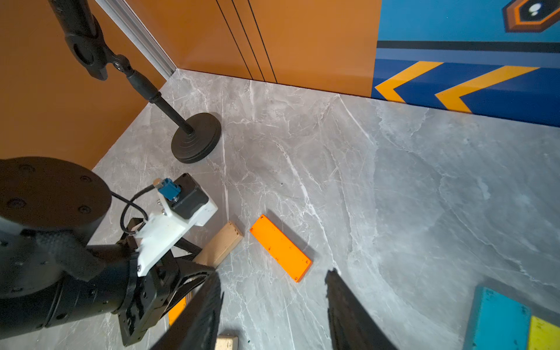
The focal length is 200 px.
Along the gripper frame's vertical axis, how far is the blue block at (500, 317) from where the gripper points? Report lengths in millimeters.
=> Down: 90 millimeters
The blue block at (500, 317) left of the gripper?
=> No
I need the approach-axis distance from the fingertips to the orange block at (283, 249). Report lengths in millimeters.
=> 118 millimeters
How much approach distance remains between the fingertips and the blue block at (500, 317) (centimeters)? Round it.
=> 4 centimeters
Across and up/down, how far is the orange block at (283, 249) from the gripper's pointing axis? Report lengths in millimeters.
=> Right: 10 millimeters / down: 106 millimeters
